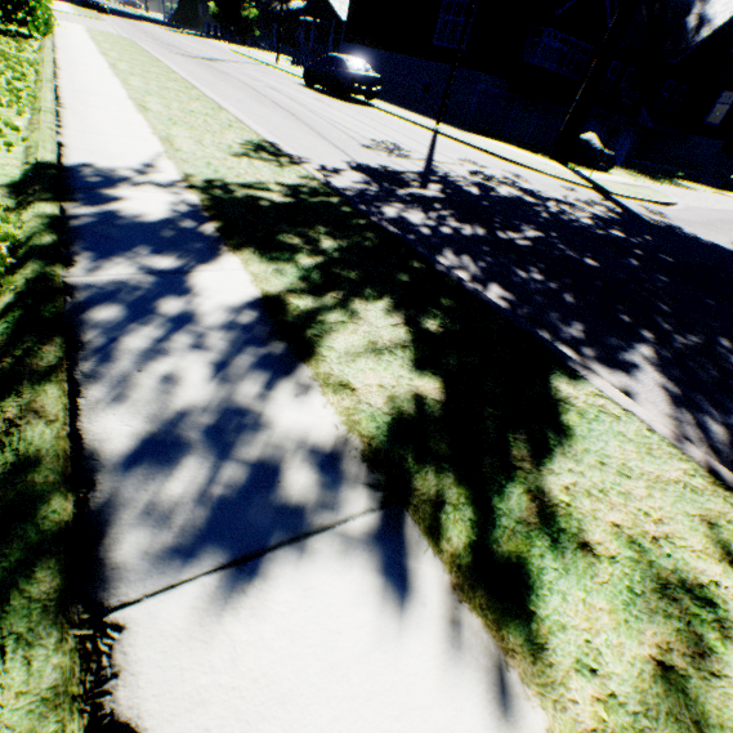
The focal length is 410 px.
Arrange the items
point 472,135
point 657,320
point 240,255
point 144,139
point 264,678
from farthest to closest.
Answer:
point 472,135
point 144,139
point 657,320
point 240,255
point 264,678

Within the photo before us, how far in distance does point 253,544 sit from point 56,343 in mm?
1547

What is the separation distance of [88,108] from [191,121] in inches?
61.9

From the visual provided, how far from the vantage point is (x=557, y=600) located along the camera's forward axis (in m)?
1.65

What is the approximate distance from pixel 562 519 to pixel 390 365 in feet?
4.11

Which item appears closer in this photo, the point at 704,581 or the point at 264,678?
the point at 264,678

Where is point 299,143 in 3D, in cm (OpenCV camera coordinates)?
(-139, -463, 835)

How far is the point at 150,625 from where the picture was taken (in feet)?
4.25

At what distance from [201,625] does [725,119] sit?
41.3 metres

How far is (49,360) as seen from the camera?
203 cm

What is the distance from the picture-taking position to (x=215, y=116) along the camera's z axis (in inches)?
320

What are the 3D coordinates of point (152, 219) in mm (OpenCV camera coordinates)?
(-1915, -1320, 3618)

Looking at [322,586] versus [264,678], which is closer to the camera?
[264,678]

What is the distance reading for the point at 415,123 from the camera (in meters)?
16.6

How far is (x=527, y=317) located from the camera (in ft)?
13.1

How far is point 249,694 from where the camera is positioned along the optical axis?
1221mm

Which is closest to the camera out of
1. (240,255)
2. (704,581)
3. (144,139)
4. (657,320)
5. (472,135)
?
(704,581)

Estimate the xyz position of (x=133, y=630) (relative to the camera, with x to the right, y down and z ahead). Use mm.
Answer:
(-709, 799, 1275)

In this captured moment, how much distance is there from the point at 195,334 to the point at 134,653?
165cm

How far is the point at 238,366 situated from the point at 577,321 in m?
3.43

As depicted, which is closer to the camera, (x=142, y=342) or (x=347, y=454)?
(x=347, y=454)

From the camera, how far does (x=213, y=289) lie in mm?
2918

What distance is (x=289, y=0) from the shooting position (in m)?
56.9
